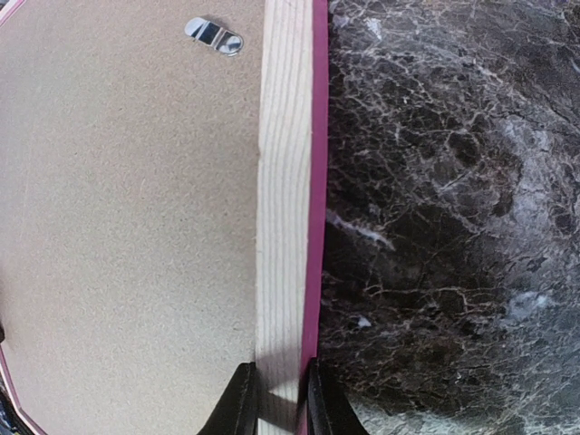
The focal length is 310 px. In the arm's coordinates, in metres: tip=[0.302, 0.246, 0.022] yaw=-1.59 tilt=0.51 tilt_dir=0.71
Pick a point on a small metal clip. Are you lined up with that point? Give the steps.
Small metal clip: pixel (204, 31)
Where the gripper would land: (283, 375)
Offset right in the image ≈ -0.028 m
Offset up in the image ≈ 0.117 m
Image right, in the arm's axes = (cos(yaw), sin(yaw)) = (cos(-1.59), sin(-1.59)) = (-0.019, -1.000)
Image up, in the arm's axes = (-sin(yaw), cos(yaw)) = (1.000, -0.019)
Move = offset right * image right + offset up * image up = -0.028 * (-0.019, -1.000) + 0.117 * (1.000, -0.019) = (0.118, 0.026) m
New position = tip + move = (0.302, 0.246) + (0.118, 0.026) = (0.420, 0.272) m
Length of the move = sqrt(0.118^2 + 0.026^2) = 0.121 m
Lined up (within 0.02 m)? 0.121 >= 0.02, so no
